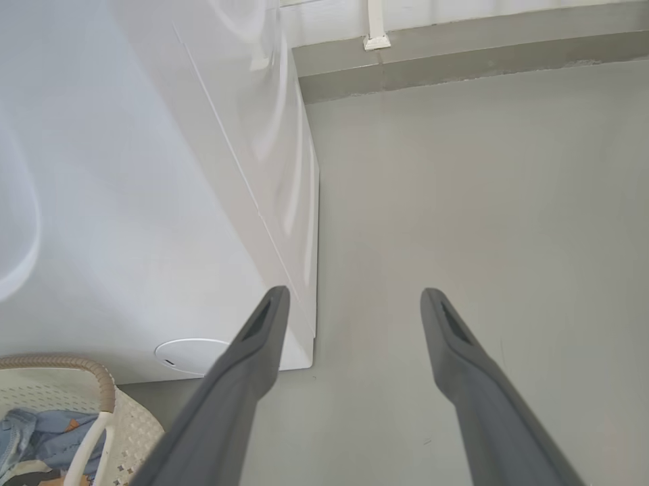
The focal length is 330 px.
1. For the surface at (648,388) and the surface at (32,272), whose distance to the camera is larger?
surface at (648,388)
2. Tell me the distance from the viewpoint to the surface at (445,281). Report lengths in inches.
17.8
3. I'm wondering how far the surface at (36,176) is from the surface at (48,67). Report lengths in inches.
2.7
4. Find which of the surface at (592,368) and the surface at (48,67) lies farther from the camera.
surface at (592,368)
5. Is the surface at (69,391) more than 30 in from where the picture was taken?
no
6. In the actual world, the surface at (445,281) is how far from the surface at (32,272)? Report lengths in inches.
17.2
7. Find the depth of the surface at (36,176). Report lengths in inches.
7.2
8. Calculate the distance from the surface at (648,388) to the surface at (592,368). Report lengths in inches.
2.1
